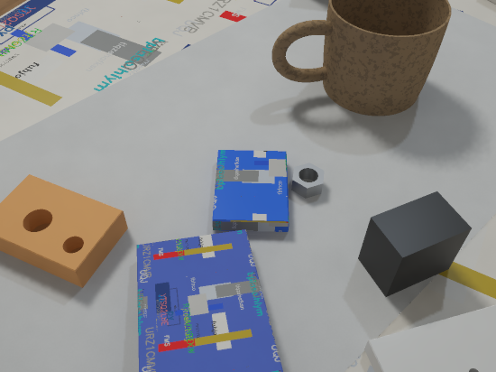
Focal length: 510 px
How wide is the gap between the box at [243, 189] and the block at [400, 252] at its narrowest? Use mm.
43
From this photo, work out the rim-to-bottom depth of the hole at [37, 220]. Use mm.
14
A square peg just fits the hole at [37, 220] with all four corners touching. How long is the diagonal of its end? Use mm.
16
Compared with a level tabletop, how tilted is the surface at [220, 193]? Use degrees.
1
